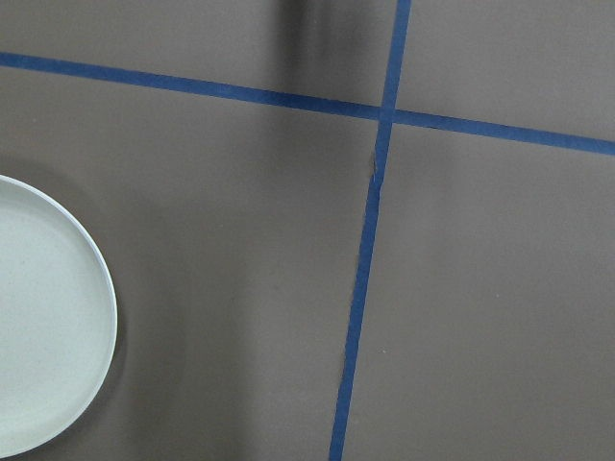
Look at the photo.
Q: please estimate depth for the point at (401, 62)
Use cm.
A: 32.0
Q: Distance of the point at (414, 267) from the lens? Use cm.
A: 33.0
Q: I want to know how far the point at (530, 40) is from the camera. Use cm.
A: 32.0
Q: Depth to the point at (455, 376), please. Use cm.
A: 33.6
Q: For the log: distance between the point at (530, 40) and the point at (401, 62)? Use cm.
A: 9.5
Q: Between the point at (414, 267) and the point at (455, 376), how far is it? Use cm.
A: 9.0
Q: At what distance from the camera does the point at (209, 91) appear? Use cm.
A: 32.0
Q: Report the depth value at the point at (385, 176). Use cm.
A: 32.5
